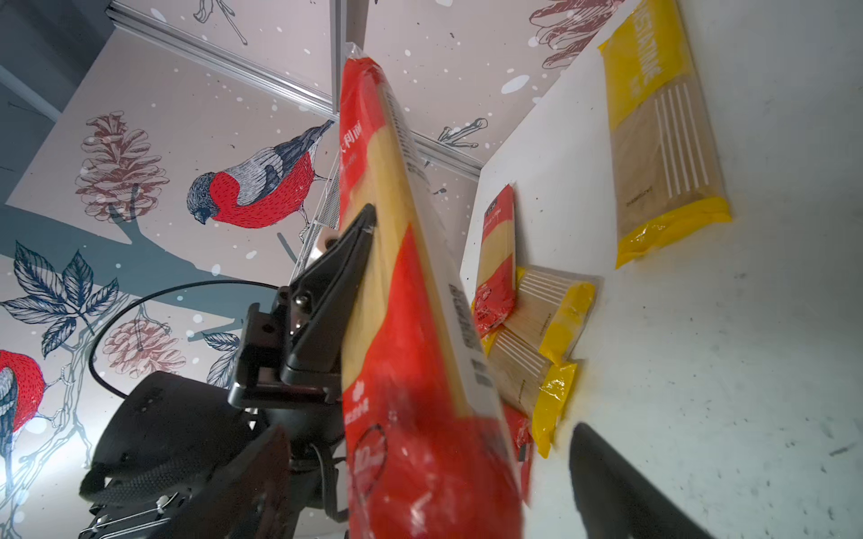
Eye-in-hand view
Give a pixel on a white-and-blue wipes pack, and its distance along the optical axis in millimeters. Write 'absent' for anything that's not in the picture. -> absent
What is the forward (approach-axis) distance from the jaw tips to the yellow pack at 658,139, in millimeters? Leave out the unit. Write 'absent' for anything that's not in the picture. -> 223
